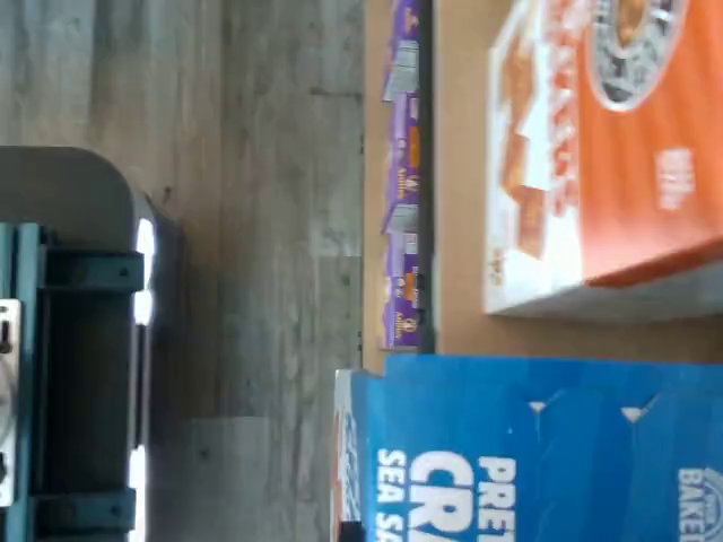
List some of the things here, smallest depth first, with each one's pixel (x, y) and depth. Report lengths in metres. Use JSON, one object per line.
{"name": "orange snack box", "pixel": [604, 166], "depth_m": 0.195}
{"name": "small purple box", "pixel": [400, 288], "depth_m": 0.800}
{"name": "small purple box", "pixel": [402, 190], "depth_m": 0.817}
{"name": "small purple box", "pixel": [401, 76], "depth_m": 0.941}

